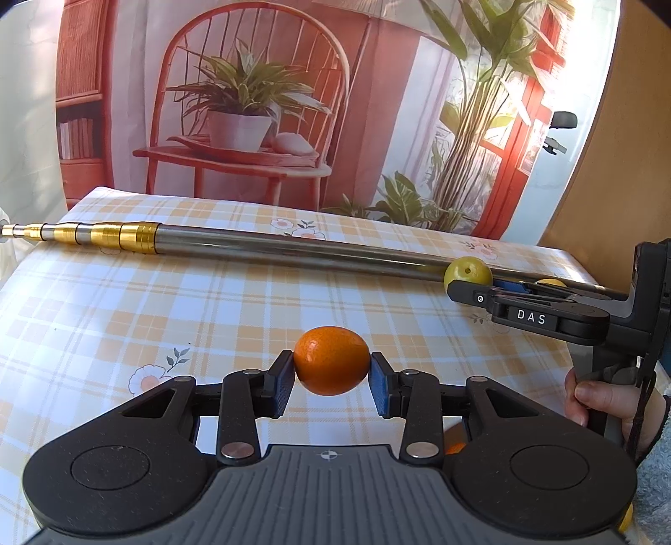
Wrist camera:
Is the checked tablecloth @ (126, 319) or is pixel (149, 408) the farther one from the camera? the checked tablecloth @ (126, 319)
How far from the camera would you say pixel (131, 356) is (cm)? 18.4 cm
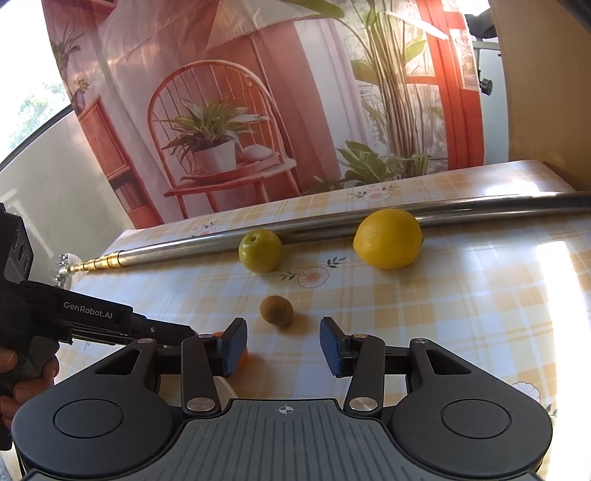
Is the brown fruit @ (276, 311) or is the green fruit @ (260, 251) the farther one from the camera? the green fruit
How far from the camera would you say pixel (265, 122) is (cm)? 64.0 cm
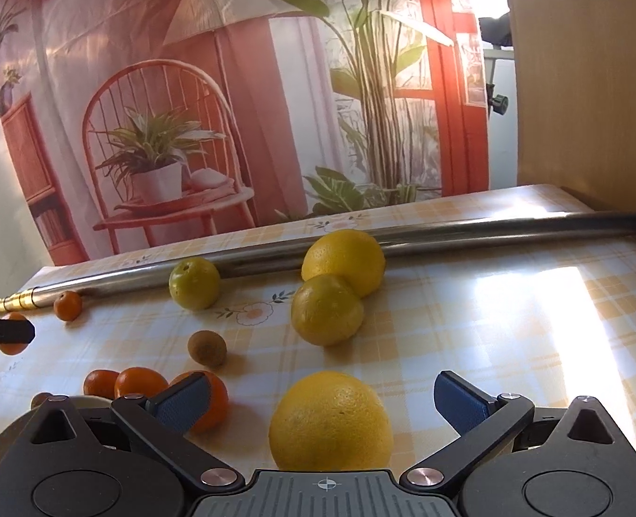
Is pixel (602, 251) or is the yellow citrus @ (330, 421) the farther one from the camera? pixel (602, 251)
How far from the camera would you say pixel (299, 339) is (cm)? 24.5 cm
